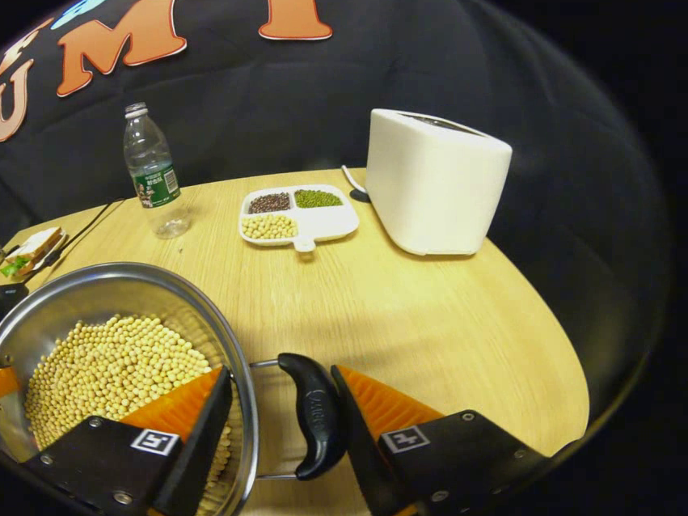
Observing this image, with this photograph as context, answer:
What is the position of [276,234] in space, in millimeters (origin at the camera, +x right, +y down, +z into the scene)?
(-77, -31, 294)

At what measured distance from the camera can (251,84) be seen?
0.432 meters

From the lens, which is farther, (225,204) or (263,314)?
(225,204)

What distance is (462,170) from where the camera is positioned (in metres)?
0.220

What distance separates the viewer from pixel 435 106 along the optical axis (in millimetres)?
557

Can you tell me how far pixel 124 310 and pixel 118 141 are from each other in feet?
1.831

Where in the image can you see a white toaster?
(432, 181)

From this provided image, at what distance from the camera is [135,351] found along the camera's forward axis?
146 millimetres

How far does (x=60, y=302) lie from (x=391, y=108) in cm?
73.7

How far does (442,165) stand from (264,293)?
0.222 meters

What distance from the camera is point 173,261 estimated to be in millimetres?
275

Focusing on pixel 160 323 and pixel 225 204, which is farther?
pixel 225 204

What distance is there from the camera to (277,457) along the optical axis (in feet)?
0.394

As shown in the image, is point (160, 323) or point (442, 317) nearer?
point (160, 323)

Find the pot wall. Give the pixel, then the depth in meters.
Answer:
(242, 367), 0.108 meters

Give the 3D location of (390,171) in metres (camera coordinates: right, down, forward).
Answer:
(0.058, -0.111, 0.282)

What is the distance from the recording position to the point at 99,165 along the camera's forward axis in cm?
39.7

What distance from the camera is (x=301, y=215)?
0.331m

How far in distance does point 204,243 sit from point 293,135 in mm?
400
